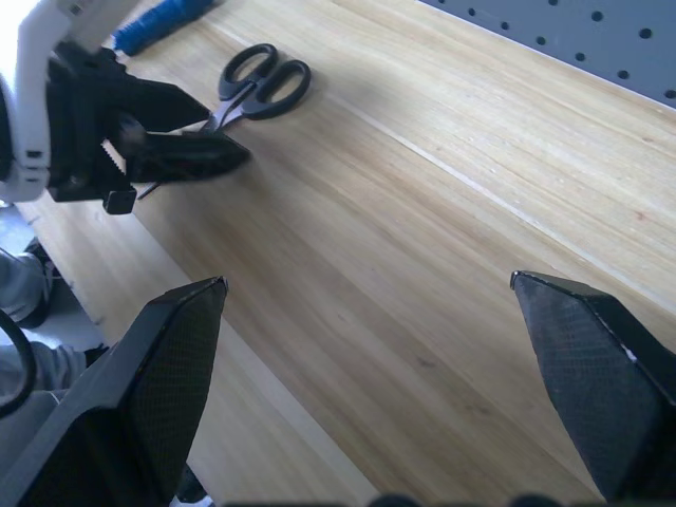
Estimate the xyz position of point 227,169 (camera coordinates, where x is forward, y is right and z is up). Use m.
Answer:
(0.260, -0.065, 0.052)

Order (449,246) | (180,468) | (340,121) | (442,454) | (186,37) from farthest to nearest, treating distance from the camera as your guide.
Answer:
(186,37)
(340,121)
(449,246)
(442,454)
(180,468)

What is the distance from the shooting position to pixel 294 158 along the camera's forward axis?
0.837 ft

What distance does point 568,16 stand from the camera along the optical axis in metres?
0.234

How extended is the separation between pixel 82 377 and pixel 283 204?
0.185 m

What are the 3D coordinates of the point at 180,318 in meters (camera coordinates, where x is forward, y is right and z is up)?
(0.077, -0.028, -0.012)

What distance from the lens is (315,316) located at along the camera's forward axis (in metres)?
0.212

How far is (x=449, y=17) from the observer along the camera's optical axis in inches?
11.34

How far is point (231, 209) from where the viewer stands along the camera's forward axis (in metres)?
0.248

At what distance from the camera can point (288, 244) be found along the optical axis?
231mm

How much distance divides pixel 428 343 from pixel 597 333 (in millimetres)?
128

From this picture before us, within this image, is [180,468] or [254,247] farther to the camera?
[254,247]

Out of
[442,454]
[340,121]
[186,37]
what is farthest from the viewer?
[186,37]

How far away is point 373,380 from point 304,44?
240mm

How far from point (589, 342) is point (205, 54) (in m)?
0.325

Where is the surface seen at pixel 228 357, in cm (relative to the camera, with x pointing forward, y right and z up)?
(21.1, -5.2, -5.3)

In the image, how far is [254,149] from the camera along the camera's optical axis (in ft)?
0.865

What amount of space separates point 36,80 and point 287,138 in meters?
0.132

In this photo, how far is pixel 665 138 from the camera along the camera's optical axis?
221 mm

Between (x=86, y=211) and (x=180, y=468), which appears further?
(x=86, y=211)

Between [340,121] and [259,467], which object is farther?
[340,121]

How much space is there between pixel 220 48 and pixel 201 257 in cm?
17.7

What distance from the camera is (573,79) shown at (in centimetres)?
24.7
